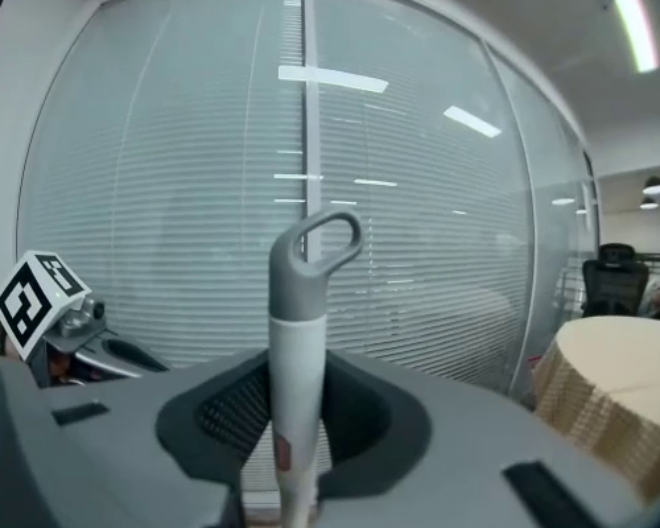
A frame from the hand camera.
- How much farther off is the point at 155,153 than the point at 276,250? Tell me briefly.
- Depth difference is 0.281 meters.
- Looking at this photo, is the point at 310,66 or the point at 295,364 farther from where the picture was taken? Tell me briefly.
- The point at 310,66 lies farther out.
- What's the length of the vector from the point at 390,148 to the point at 295,364? Tell me briefly.
- Estimated: 0.626 meters.
- Given the point at 288,322 and the point at 255,206, return the one farther from the camera. Tell me briefly.
- It's the point at 255,206.
